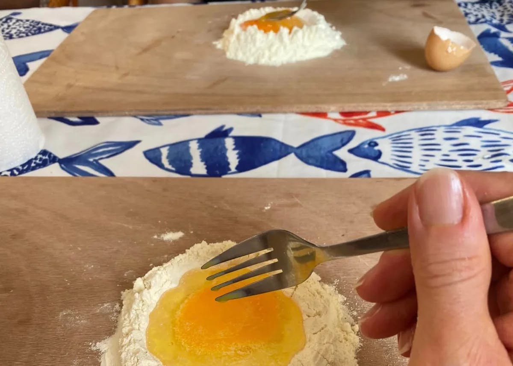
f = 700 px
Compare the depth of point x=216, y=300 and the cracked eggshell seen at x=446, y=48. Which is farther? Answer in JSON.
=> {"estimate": "cracked eggshell seen at x=446, y=48"}
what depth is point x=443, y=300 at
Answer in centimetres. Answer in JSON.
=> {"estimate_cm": 37}
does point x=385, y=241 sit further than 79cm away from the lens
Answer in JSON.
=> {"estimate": false}
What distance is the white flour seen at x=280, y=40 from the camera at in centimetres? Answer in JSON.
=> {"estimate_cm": 69}
